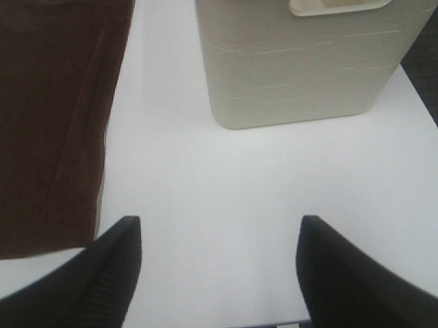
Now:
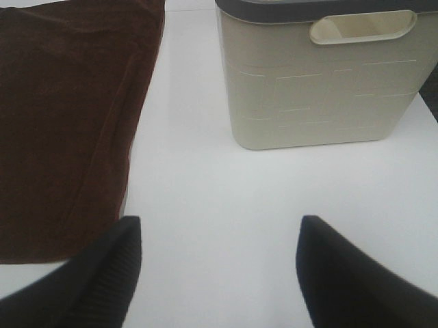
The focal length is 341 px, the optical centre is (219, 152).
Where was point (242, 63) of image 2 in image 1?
[218, 38]
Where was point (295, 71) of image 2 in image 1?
[274, 45]
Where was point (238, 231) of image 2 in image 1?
[221, 213]
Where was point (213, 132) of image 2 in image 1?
[192, 111]
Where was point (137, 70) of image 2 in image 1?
[108, 46]
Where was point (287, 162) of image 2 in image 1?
[268, 140]
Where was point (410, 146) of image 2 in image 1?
[391, 118]
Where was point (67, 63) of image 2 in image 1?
[31, 40]
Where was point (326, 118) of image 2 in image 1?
[307, 93]
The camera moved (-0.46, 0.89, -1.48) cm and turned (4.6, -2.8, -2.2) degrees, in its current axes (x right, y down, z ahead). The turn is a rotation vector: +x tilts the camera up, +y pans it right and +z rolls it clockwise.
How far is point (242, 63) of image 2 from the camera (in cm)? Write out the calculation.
Same point in image 1: (218, 38)
Lens distortion: small
Without the rotation = (218, 38) rotated by (-4.6, 2.8, 2.2) degrees = (238, 68)
Shift in y = 68 - 63 = 5 px, too small to triangulate
Estimated depth ≈ 33.9 cm
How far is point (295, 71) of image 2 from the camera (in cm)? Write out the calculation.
Same point in image 1: (274, 45)
Lens distortion: small
Without the rotation = (274, 45) rotated by (-4.6, 2.8, 2.2) degrees = (293, 76)
Shift in y = 76 - 71 = 5 px, too small to triangulate
Estimated depth ≈ 34.8 cm
